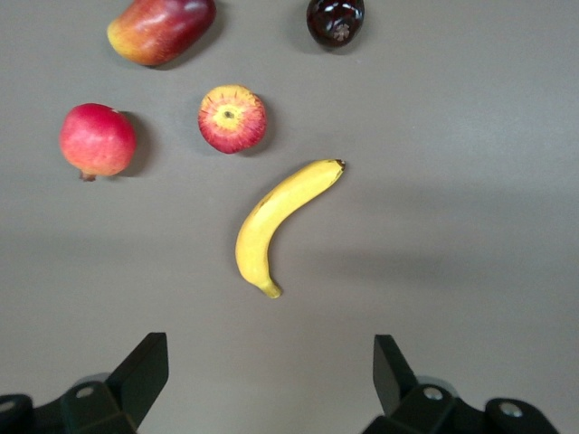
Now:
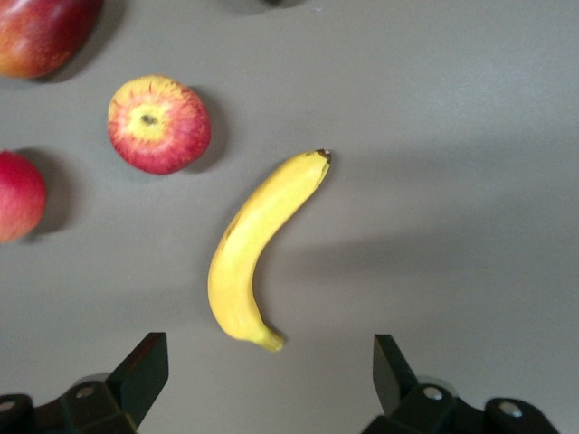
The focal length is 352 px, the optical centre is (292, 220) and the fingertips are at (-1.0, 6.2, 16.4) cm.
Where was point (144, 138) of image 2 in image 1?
[223, 126]
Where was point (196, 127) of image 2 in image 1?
[259, 126]
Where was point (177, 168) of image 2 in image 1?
[237, 151]
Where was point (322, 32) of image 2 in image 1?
[358, 77]
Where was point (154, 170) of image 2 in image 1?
[223, 149]
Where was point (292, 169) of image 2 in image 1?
[316, 169]
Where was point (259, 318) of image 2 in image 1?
[267, 271]
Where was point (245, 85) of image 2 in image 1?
[295, 102]
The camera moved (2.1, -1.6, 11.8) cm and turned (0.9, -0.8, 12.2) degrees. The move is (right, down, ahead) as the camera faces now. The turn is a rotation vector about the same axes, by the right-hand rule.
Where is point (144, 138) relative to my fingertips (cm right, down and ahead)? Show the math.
Same point in image 1: (223, 126)
Lens distortion: small
Without the rotation = (223, 126) rotated by (-0.9, 0.8, -12.2) degrees = (211, 148)
Parallax in x = 211 - 144 = 67 px
Pixels from centre = 211 - 292 = -81 px
Depth = (focal length · move right - pixels from centre · move ahead) / parallax = (352 · 2.1 - (-81) · 11.8) / 67 = (739.2 - (-955.8)) / 67 = 1695 / 67 = 25.3 cm
Right of the camera = (x - centre x) · depth / focal length = (144 - 292) · 25.3 / 352 = -10.6 cm
Down from the camera = (y - centre y) · depth / focal length = (138 - 220) · 25.3 / 352 = -5.9 cm
From the fingertips = (right, down, depth) - fingertips = (-10.6, -5.9, 25.3) - (-1.0, 6.2, 16.4) = (-9.6, -12.1, 8.9) cm
Between the fingers? no
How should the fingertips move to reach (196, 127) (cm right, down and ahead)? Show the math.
Same point in image 1: (259, 126)
Lens distortion: small
Without the rotation = (259, 126) rotated by (-0.9, 0.8, -12.2) degrees = (246, 141)
Parallax in x = 246 - 196 = 50 px
Pixels from centre = 246 - 292 = -46 px
Depth = (focal length · move right - pixels from centre · move ahead) / parallax = (352 · 2.1 - (-46) · 11.8) / 50 = (739.2 - (-542.8)) / 50 = 1282 / 50 = 25.6 cm
Right of the camera = (x - centre x) · depth / focal length = (196 - 292) · 25.6 / 352 = -7.0 cm
Down from the camera = (y - centre y) · depth / focal length = (127 - 220) · 25.6 / 352 = -6.8 cm
From the fingertips = (right, down, depth) - fingertips = (-7.0, -6.8, 25.6) - (-1.0, 6.2, 16.4) = (-6.0, -13.0, 9.2) cm
Between the fingers? no
